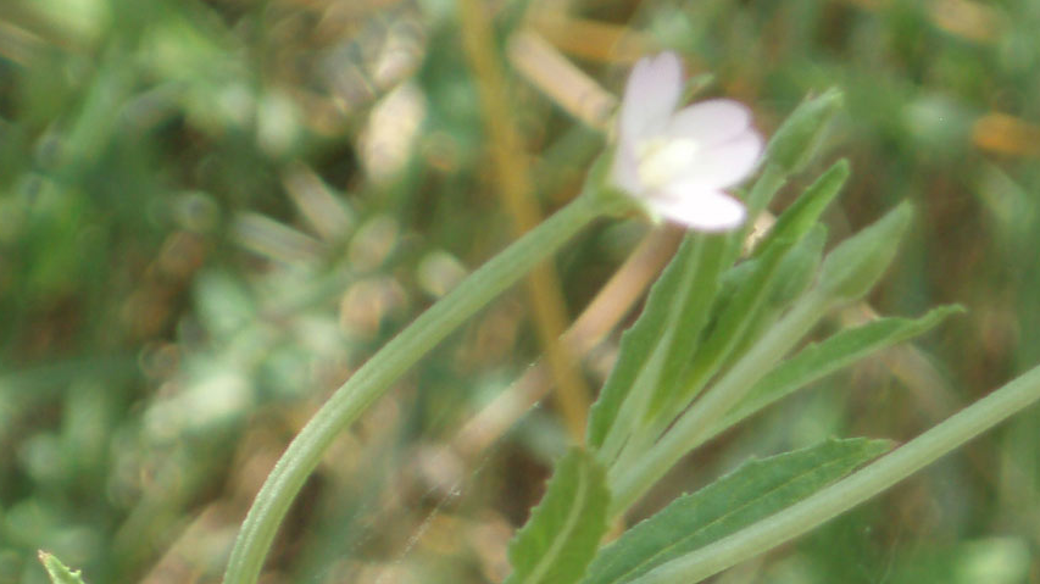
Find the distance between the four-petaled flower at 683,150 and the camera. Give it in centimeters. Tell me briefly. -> Along the camera's viewing axis, the four-petaled flower at 683,150 is 14.2 cm out.
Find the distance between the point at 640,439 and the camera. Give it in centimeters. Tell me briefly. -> Along the camera's viewing axis, the point at 640,439 is 14.2 cm out.
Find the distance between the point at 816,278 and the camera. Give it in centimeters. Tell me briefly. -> Along the camera's viewing axis, the point at 816,278 is 14.1 cm out.
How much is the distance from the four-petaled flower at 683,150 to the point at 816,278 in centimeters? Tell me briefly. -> From the four-petaled flower at 683,150 to the point at 816,278 it is 1.0 cm.
